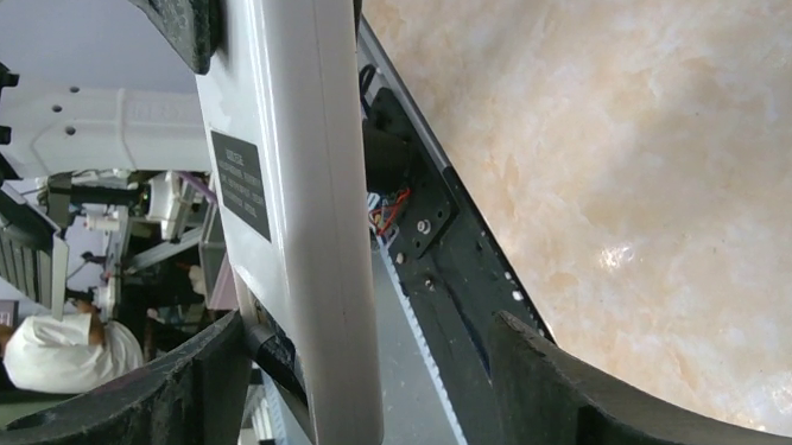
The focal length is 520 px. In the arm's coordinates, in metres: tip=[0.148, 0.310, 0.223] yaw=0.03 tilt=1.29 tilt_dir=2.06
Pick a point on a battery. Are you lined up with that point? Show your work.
Battery: pixel (268, 358)
Spot straight below the gripper: (722, 329)
Offset right in the picture ≈ 0.007 m (measured parallel to the ground, though from here the point appears left of the landing spot)
Offset up in the picture ≈ -0.010 m
Picture right, in the arm's axes = (cos(yaw), sin(yaw)) = (cos(0.03), sin(0.03)) = (1.000, 0.030)
Picture up, in the arm's axes = (-sin(yaw), cos(yaw)) = (-0.030, 1.000)
Move = offset right × picture right + offset up × picture up = 0.007 × (1.000, 0.030) + (-0.010) × (-0.030, 1.000) = (0.007, -0.010) m
Target = tip + move = (0.148, 0.310) + (0.007, -0.010) = (0.155, 0.300) m
Length of the move = √(0.007² + (-0.010)²) = 0.012 m
Lined up (within 0.02 m)? 0.012 < 0.02, so yes
